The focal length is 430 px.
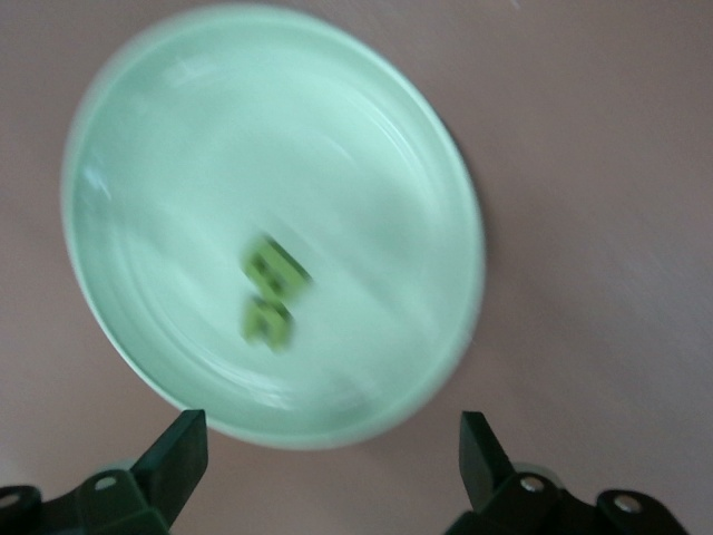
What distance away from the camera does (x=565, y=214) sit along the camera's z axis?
18.6cm

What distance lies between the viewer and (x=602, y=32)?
16.4 cm

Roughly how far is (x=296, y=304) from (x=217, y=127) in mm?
93

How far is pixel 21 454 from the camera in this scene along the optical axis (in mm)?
314

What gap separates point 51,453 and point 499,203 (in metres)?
0.344

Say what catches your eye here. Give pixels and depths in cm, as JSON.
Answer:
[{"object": "green plate", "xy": [446, 201], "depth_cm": 17.8}]

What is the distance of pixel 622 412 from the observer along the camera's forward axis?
20.7 centimetres

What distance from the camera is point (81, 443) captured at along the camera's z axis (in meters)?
0.296

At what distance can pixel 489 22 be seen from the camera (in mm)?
170

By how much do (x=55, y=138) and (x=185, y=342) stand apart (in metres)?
0.129

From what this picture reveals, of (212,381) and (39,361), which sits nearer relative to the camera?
(212,381)

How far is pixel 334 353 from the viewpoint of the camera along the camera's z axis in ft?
0.731

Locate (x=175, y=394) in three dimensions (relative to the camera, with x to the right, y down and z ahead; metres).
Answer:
(-0.099, 0.065, 0.231)

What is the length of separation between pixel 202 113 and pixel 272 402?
0.149 metres

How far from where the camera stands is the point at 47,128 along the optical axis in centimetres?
22.8

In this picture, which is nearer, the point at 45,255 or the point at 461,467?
the point at 461,467

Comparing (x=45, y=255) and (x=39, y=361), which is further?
(x=39, y=361)

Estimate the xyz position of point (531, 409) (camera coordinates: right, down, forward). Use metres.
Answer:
(0.086, 0.069, 0.216)
